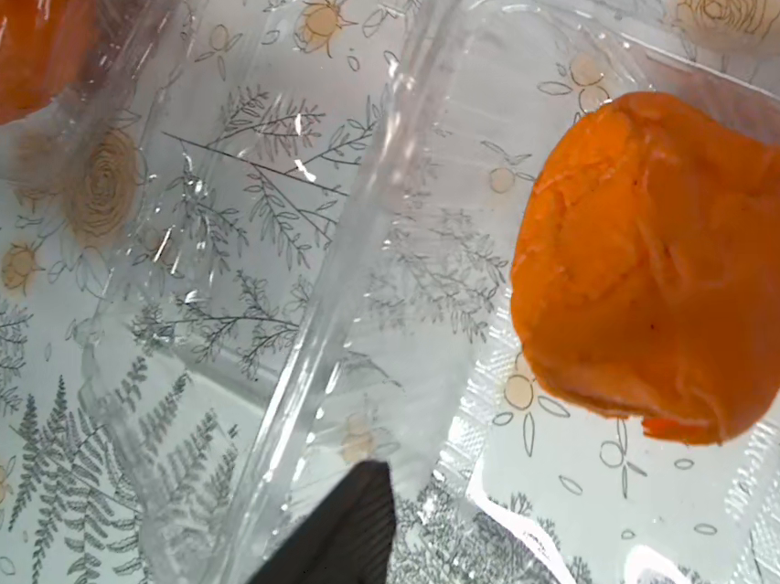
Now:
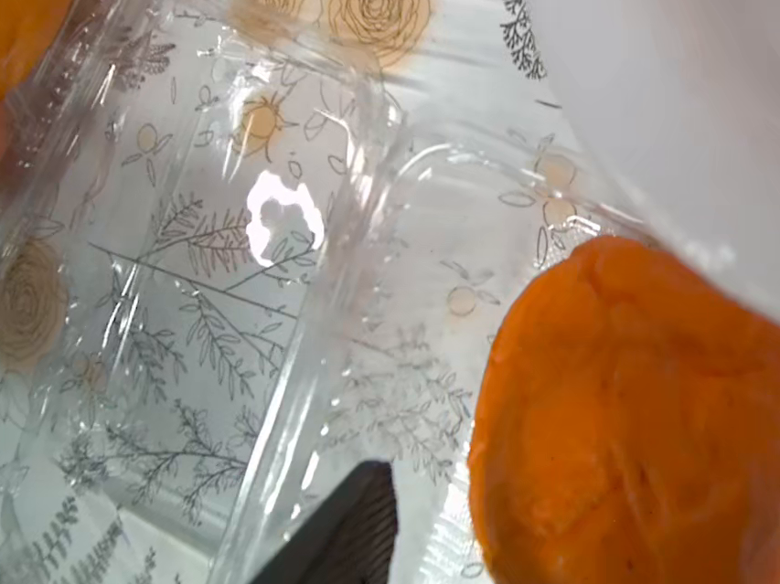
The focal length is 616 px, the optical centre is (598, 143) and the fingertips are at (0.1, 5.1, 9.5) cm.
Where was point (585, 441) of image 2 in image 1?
[617, 227]
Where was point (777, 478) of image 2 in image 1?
out of view
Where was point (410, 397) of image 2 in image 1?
[451, 265]
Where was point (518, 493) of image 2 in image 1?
[557, 277]
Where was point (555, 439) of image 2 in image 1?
[591, 229]
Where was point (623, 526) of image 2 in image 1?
[648, 292]
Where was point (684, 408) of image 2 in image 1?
[704, 208]
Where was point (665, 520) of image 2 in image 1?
[685, 286]
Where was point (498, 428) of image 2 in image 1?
[539, 236]
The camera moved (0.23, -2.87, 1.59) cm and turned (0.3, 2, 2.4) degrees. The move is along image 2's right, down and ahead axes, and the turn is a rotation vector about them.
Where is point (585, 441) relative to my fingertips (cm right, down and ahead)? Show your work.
In image 1: (617, 227)
Lens distortion: small
With the camera's turn undone = (617, 227) rotated by (-0.3, -2, -2.4) degrees = (599, 230)
Shift in y = 230 - 441 = -211 px
Pixels from centre = 230 - 143 = 87 px
Depth = (focal length · move down - pixels from centre · move ahead) / shift = (616 · (-2.87) - 87 · 1.59) / (-211) = (-1767.92 - 138.33) / (-211) = -1906.25 / (-211) = 9.0 cm
Right of the camera ≈ -0.2 cm
Down from the camera ≈ 4.1 cm
From the fingertips = (right, down, depth) - fingertips = (-0.2, 4.1, 9.0) - (0.1, 5.1, 9.5) = (-0.3, -1.0, -0.5) cm
Between the fingers? maybe
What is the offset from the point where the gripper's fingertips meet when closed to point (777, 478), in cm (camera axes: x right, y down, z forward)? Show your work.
In image 1: out of view, so can't triangulate
Estimated depth ≈ 10.5 cm
Right of the camera ≈ 3.1 cm
Down from the camera ≈ 5.3 cm
From the fingertips = (right, down, depth) - fingertips = (3.1, 5.3, 10.5) - (0.1, 5.1, 9.5) = (3.0, 0.2, 1.0) cm
Between the fingers? maybe
